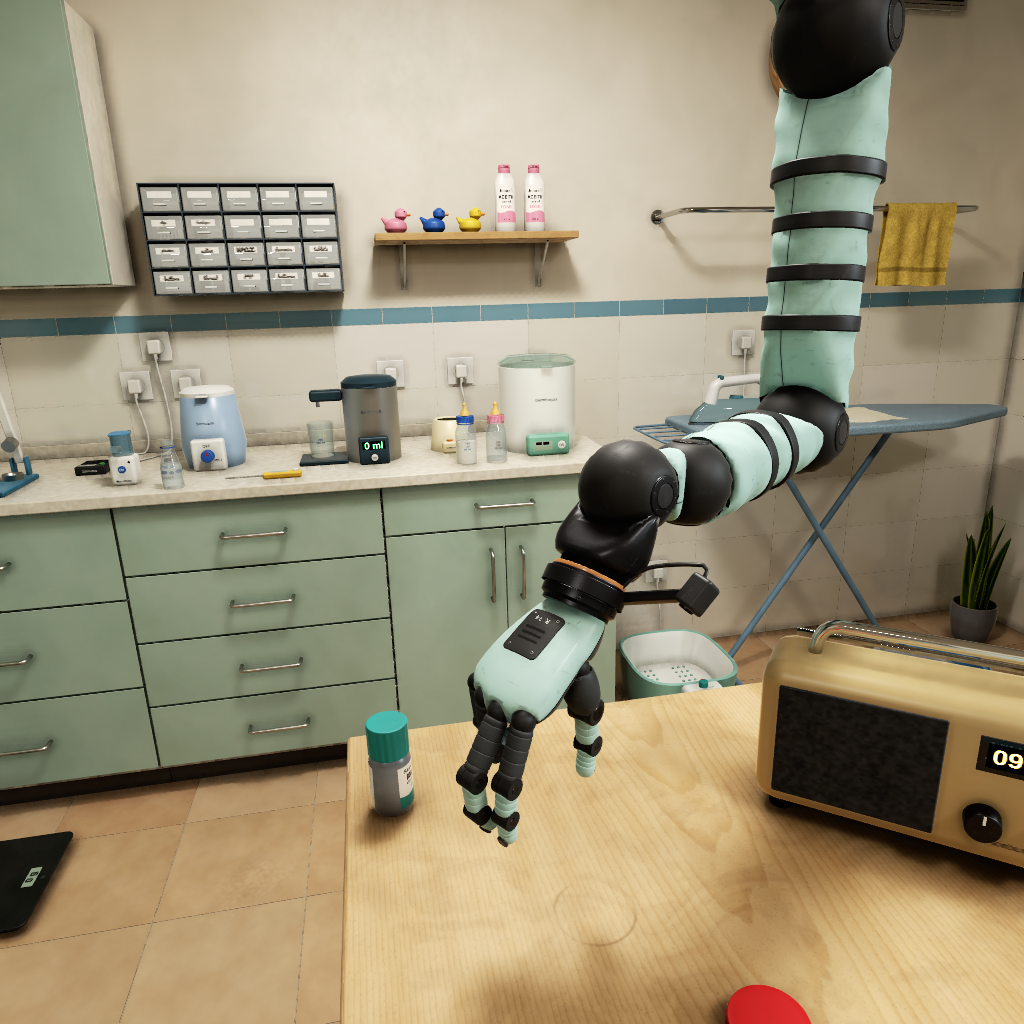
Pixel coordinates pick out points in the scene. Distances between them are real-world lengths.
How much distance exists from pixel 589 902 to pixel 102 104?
224.1 cm

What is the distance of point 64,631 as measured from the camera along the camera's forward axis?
1804 millimetres

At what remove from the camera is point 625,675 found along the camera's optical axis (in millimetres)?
2383

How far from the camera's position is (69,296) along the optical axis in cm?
206.6

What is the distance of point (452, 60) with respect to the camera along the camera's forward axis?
2.092 metres

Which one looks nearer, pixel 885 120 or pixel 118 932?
pixel 885 120

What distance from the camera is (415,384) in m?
2.319

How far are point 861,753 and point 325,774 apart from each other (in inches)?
68.15

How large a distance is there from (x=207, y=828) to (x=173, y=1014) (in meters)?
0.523

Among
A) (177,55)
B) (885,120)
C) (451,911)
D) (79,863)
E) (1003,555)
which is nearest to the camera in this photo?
(451,911)

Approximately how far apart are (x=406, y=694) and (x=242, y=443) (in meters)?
0.824

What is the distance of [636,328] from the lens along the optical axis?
2.410m

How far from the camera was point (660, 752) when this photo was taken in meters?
0.790

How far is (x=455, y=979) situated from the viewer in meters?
0.534

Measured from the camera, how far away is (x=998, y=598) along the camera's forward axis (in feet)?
9.374

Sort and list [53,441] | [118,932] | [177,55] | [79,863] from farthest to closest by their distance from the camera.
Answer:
[53,441] → [177,55] → [79,863] → [118,932]

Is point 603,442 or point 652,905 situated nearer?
point 652,905

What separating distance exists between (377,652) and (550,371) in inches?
35.08

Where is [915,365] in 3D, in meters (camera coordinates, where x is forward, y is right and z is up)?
(2.649, 1.458, 0.529)

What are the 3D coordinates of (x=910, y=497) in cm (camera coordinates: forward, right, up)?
(280.0, 152.2, 5.5)

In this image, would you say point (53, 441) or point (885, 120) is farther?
point (53, 441)

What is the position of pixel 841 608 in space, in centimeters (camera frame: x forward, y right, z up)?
(287.8, 129.3, -37.9)

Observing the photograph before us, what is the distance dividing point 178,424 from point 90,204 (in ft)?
2.085
